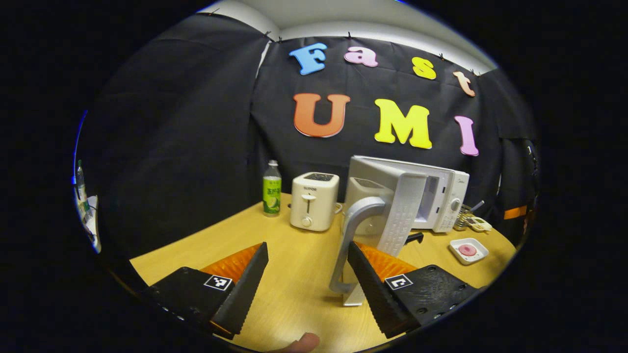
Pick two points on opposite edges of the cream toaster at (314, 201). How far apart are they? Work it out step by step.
Physical span ≈ 12.3 cm
Edge pixels: (292, 199), (336, 204)
Apparent span = √((336 - 292)² + (204 - 199)²) = 44 px
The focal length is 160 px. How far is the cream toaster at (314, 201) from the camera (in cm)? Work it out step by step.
Depth = focal length × physical span / apparent span = 160 × 12.3 / 44 = 44.7 cm
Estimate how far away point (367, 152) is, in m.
0.822
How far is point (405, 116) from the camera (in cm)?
74.3
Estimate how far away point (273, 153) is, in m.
0.901
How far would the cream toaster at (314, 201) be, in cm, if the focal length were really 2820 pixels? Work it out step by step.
Depth = focal length × physical span / apparent span = 2820 × 12.3 / 44 = 788.3 cm
